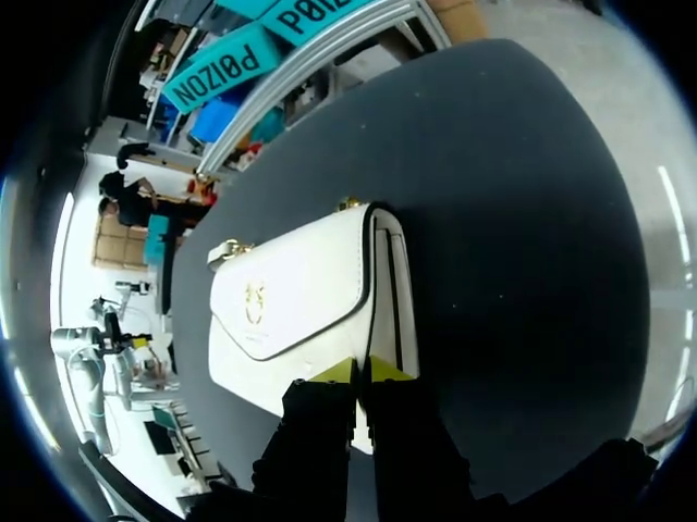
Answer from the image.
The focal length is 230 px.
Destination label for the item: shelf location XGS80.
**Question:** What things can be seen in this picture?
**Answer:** A white handbag on a dark table, the gripper's jaws, teal boxes, shelves, a robot arm and people in the background.

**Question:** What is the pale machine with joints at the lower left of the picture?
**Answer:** A robot arm

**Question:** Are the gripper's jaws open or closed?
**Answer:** Nearly closed

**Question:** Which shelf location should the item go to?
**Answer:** The item should go to shelf location XGS80.

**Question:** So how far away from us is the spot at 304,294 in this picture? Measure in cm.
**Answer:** around 12.6 centimetres

